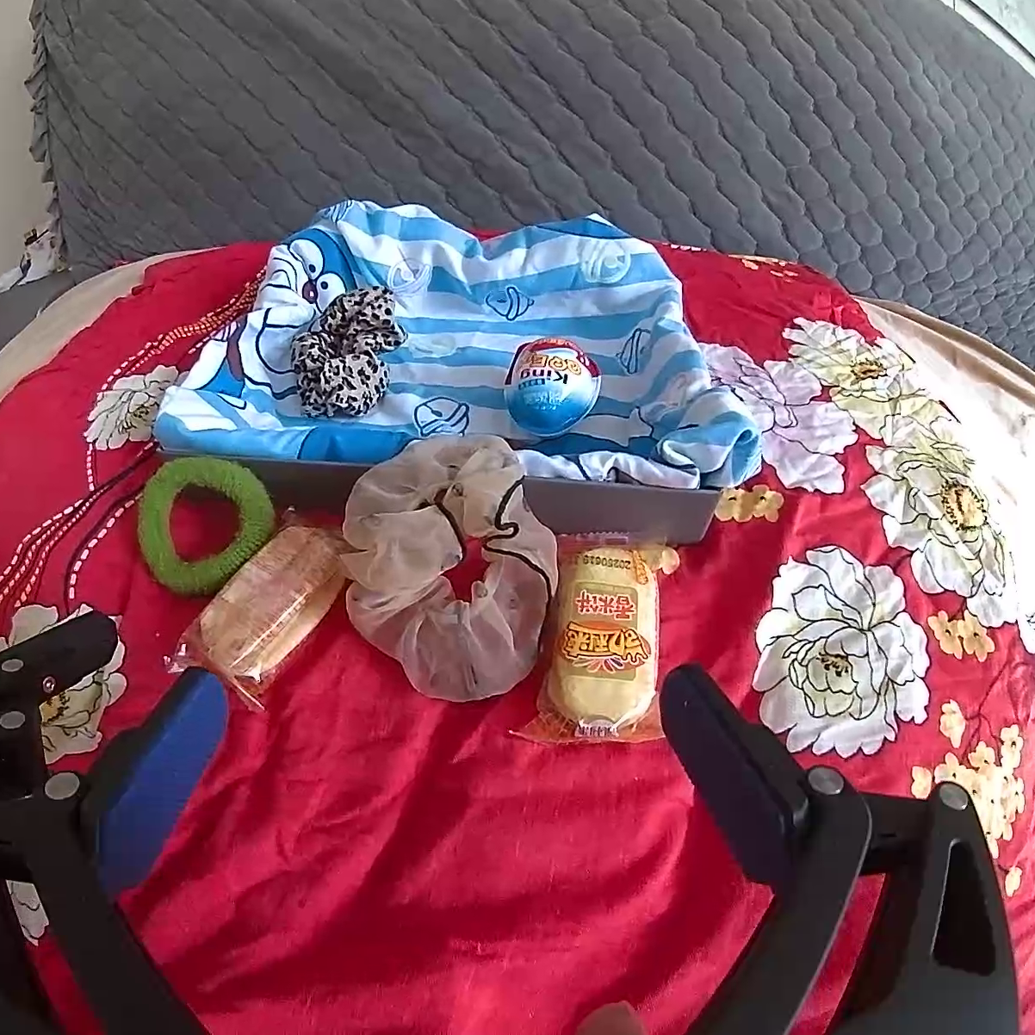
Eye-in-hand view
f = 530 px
Asked to hand over the left-hand one of the two as seen in the picture, which would you give, the yellow cake packet at column 603, row 639 or the leopard scrunchie at column 344, row 359? Answer: the leopard scrunchie
Which horizontal direction in the image must a gripper holding the pale snack packet at column 272, row 604 go to deliver it to the blue toy egg at column 552, row 385, right or left? Answer: right
Suppose the wrist-camera picture is spun 180 degrees. Of the blue toy egg at column 552, row 385 or the yellow cake packet at column 603, row 639, which ends up closer to the image's top? Answer: the yellow cake packet
If the picture loses rows of pixels from its top, does the blue toy egg at column 552, row 385 outlast the green scrunchie at column 176, row 569? Answer: no
